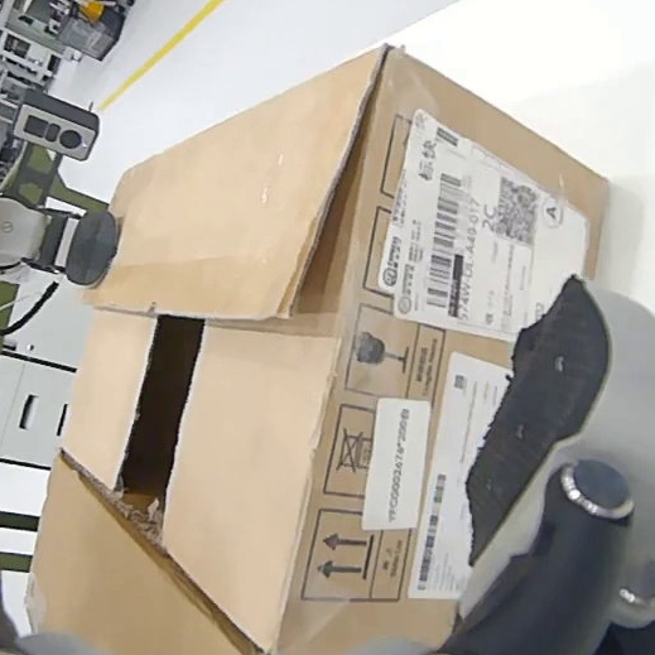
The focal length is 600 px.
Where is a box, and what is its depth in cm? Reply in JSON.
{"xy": [318, 294], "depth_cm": 23.1}
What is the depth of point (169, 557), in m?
0.287
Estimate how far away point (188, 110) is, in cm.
259.8
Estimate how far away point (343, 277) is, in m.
0.223
